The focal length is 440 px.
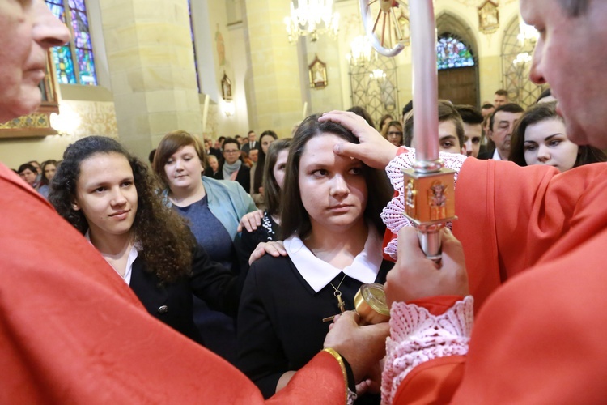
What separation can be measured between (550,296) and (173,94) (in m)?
6.58

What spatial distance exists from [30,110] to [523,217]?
1.25 meters

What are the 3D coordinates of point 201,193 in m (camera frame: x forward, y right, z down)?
(3.43, -0.79, -0.07)

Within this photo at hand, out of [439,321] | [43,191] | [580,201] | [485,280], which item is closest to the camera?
[439,321]

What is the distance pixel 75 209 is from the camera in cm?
219

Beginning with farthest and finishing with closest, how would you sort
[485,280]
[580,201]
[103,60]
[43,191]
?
1. [103,60]
2. [43,191]
3. [485,280]
4. [580,201]

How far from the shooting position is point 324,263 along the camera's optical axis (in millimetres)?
1715

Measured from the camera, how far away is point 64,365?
0.71 metres

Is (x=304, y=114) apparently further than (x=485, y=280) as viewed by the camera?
Yes

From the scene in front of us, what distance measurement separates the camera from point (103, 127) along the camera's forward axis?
11664 millimetres

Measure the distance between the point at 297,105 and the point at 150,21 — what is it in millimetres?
4639

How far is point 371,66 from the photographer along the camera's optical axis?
15383 millimetres

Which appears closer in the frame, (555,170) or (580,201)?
(580,201)

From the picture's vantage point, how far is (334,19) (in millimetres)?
9500

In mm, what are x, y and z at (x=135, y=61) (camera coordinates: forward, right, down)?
(6375, -2429, -2031)

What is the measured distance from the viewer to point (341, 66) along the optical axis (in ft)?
51.2

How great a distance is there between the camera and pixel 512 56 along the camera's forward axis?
14.7 m

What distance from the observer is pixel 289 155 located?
189cm

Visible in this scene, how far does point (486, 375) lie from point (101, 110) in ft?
41.0

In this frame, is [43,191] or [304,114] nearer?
[43,191]

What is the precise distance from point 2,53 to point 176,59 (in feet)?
20.6

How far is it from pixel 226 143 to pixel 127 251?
497cm

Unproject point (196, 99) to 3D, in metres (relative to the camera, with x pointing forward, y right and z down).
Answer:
(6.96, -1.69, -1.63)
